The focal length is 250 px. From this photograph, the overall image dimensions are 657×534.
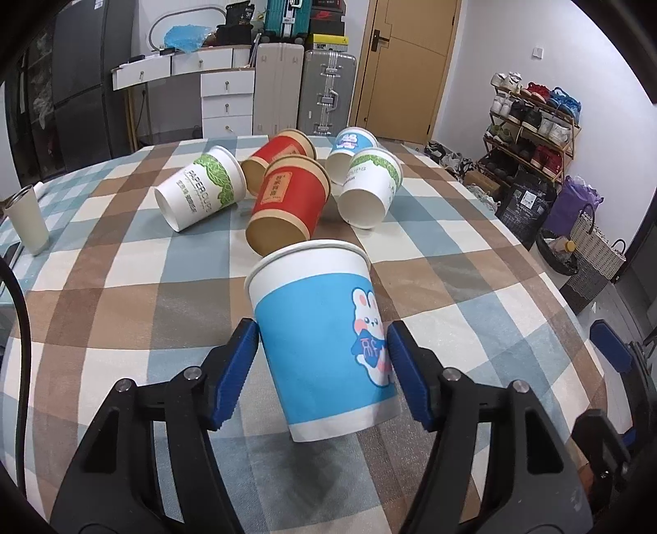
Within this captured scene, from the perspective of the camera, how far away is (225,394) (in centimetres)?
6.8

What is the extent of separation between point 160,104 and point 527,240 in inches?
105.59

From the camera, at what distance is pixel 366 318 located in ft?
0.326

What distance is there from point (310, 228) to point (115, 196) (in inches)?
12.39

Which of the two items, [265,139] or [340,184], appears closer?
[340,184]

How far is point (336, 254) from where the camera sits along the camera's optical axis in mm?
109

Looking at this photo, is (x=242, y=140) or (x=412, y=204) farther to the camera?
(x=242, y=140)

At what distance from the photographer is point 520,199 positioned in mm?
1124

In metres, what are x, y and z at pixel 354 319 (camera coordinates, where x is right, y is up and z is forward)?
(0.013, -0.024, 0.096)

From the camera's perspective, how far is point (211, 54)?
1.040 meters

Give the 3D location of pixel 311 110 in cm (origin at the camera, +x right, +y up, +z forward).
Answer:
(-7.0, 97.3, 146.5)

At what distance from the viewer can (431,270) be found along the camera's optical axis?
0.793 ft

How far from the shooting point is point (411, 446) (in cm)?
11.9

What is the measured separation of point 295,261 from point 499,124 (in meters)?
2.139

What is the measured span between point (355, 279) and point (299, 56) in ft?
5.468

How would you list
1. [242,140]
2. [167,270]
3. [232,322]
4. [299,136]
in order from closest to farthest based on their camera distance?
1. [232,322]
2. [167,270]
3. [299,136]
4. [242,140]

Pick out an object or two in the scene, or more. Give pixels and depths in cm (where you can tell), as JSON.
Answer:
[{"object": "beige tumbler", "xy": [27, 224]}, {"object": "shoe rack", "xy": [534, 123]}, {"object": "checked tablecloth", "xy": [123, 296], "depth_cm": 16.8}]

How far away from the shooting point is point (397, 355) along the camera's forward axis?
3.62 inches
